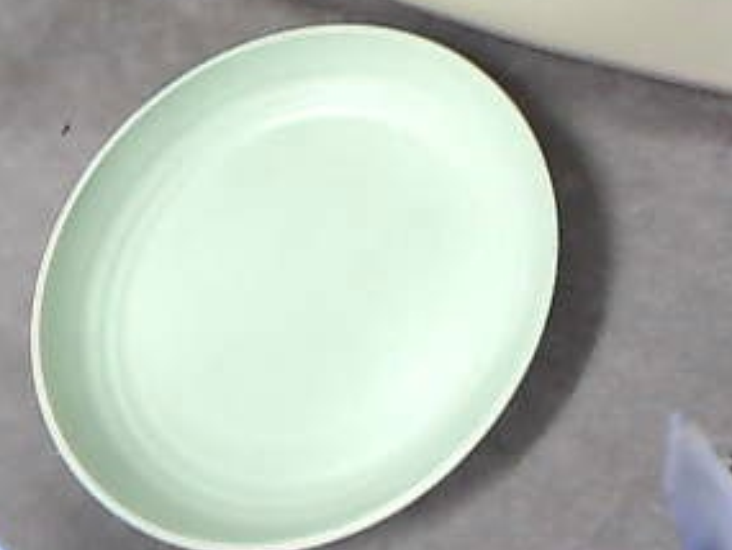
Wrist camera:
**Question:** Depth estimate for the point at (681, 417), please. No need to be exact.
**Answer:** ~36 cm.

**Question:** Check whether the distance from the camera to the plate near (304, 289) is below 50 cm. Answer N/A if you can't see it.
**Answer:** Yes.

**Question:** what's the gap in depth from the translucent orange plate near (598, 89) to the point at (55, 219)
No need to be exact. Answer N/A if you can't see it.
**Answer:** N/A

